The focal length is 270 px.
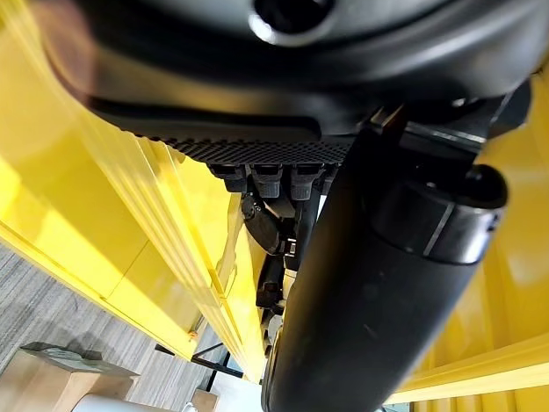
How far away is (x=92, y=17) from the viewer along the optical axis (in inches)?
1.80

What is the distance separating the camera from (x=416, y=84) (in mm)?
47

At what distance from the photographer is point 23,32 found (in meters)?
0.10

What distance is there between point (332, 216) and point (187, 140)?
0.144 ft

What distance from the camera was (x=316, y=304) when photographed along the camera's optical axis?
0.238 feet

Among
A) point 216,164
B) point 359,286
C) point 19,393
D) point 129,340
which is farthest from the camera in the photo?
point 129,340

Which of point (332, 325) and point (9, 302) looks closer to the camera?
point (332, 325)

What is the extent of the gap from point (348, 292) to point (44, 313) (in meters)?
1.06

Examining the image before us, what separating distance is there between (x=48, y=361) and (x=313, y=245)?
38.45 inches

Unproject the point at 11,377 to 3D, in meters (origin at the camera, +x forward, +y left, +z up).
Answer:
(0.693, 0.682, -0.445)

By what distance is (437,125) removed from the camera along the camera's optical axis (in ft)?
0.16

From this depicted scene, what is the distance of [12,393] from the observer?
26.46 inches

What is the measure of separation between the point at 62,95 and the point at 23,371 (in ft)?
3.10

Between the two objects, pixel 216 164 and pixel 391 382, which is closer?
pixel 391 382

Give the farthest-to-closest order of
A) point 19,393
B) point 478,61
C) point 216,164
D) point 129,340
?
1. point 129,340
2. point 19,393
3. point 216,164
4. point 478,61

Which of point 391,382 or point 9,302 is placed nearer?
point 391,382

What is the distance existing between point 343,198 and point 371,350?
1.68 inches

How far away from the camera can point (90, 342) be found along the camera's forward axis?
972mm

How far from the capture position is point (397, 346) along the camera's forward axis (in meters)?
0.07

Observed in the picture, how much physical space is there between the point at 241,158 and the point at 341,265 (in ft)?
0.16

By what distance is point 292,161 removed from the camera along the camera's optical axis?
0.09 metres

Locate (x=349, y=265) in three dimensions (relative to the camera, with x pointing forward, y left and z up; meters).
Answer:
(0.063, -0.018, -0.014)

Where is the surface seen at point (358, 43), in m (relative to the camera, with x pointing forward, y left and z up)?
(0.043, -0.014, 0.026)
